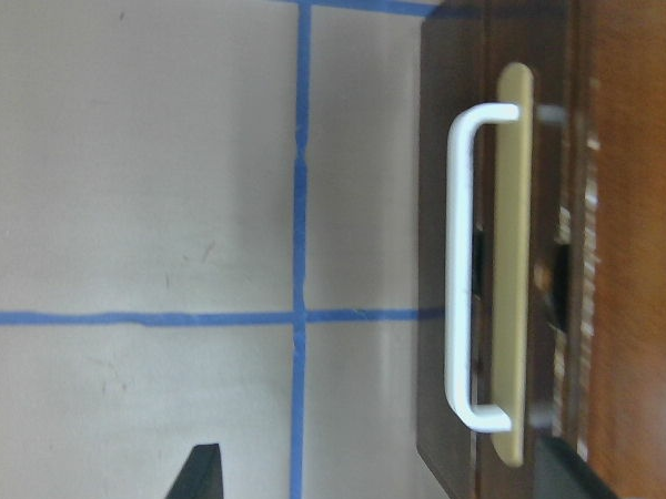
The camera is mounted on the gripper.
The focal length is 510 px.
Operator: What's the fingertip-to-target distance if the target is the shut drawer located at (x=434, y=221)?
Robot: about 24.5 cm
